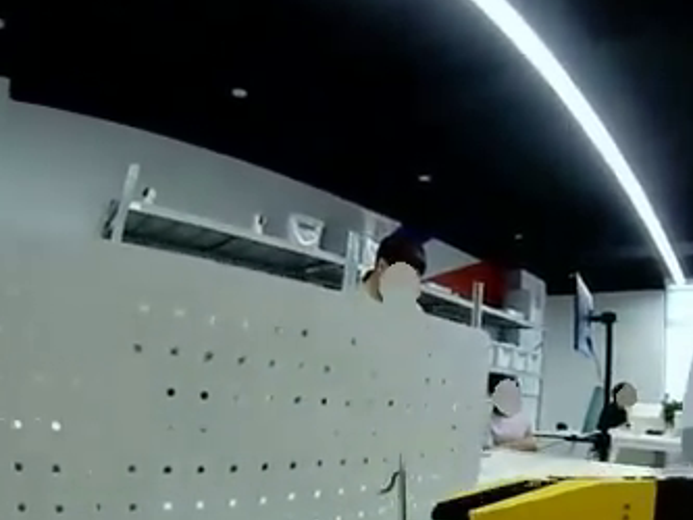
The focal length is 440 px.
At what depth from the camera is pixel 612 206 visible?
11.640ft

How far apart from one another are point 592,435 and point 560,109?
2010 millimetres

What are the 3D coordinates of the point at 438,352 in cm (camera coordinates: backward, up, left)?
(-44.1, -9.5, -9.5)

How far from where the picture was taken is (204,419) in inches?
10.74

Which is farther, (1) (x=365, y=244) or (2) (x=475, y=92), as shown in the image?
(1) (x=365, y=244)

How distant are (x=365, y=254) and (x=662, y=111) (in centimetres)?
233.4

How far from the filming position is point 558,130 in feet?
8.932

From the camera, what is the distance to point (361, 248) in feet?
10.014

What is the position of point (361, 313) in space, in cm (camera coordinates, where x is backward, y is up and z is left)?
(-37.7, -4.5, -1.2)

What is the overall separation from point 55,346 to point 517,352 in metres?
4.653

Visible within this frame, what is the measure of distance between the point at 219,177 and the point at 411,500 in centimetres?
296.9

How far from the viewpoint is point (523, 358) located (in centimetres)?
440.3

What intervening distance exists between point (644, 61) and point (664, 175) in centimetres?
139.7

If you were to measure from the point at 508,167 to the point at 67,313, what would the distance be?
11.254 ft

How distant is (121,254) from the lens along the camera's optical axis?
0.255 metres

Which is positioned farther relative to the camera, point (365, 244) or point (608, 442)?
point (365, 244)

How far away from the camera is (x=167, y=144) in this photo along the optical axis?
2835 millimetres

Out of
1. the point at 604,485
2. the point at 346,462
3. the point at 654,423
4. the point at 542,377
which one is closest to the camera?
the point at 604,485

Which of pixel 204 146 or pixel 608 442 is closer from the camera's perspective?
pixel 608 442

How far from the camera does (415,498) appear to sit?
1.282 feet

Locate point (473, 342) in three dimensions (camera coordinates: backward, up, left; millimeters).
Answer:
(-487, -92, -146)

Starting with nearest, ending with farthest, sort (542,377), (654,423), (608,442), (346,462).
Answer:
(346,462)
(608,442)
(654,423)
(542,377)

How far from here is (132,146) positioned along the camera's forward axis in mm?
2669
